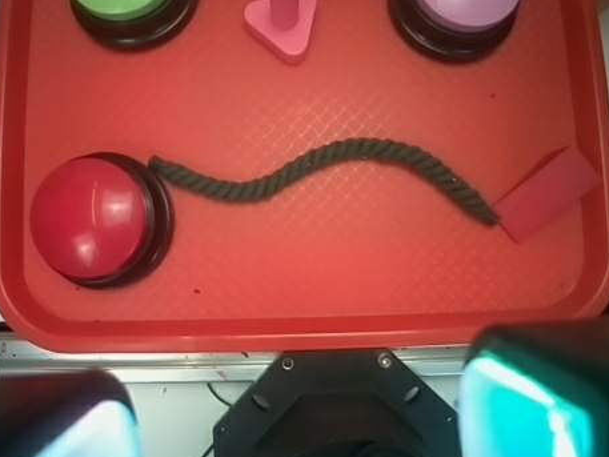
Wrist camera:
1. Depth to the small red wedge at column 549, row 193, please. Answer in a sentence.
The small red wedge at column 549, row 193 lies at roughly 11.1in from the camera.
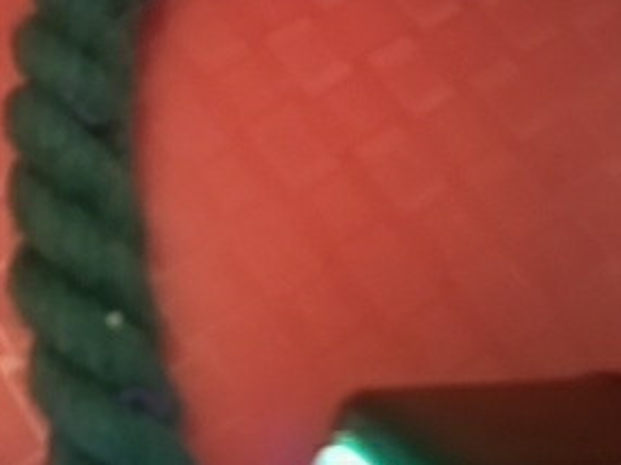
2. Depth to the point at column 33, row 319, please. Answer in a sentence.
The point at column 33, row 319 lies at roughly 2.5in from the camera.
